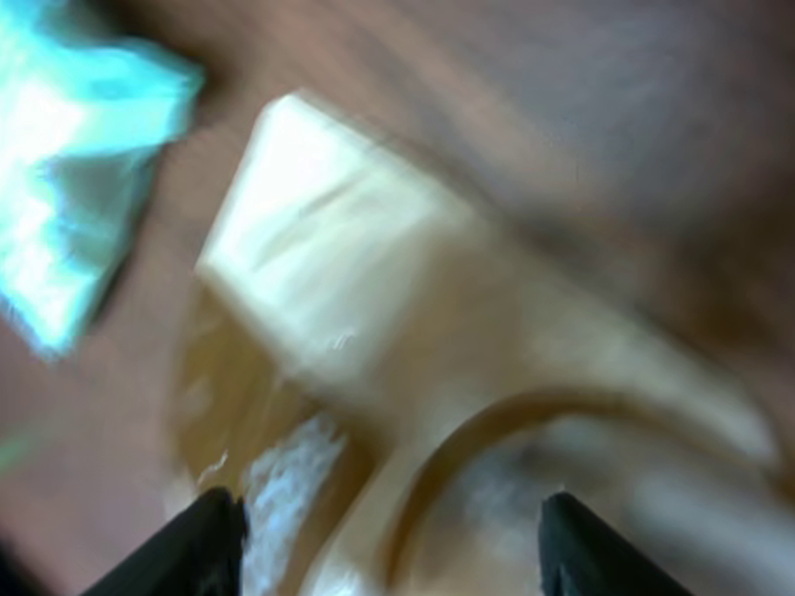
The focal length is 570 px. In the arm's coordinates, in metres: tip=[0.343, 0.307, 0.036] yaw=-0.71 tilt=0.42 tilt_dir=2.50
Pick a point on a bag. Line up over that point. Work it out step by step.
Bag: at (428, 350)
Spot straight below the gripper: (455, 435)
Offset right in the image ≈ -0.010 m
Offset up in the image ≈ 0.014 m
Image right, in the arm's axes = (cos(yaw), sin(yaw)) = (cos(-0.71), sin(-0.71)) = (0.758, -0.652)
Image up, in the arm's axes = (-sin(yaw), cos(yaw)) = (0.652, 0.758)
Move = offset right × image right + offset up × image up = -0.010 × (0.758, -0.652) + 0.014 × (0.652, 0.758) = (0.002, 0.017) m
Target = tip + move = (0.343, 0.307) + (0.002, 0.017) = (0.345, 0.324) m
Length of the move = √(0.002² + 0.017²) = 0.017 m
Lined up before moving (within 0.02 m)? 0.017 < 0.02, so yes
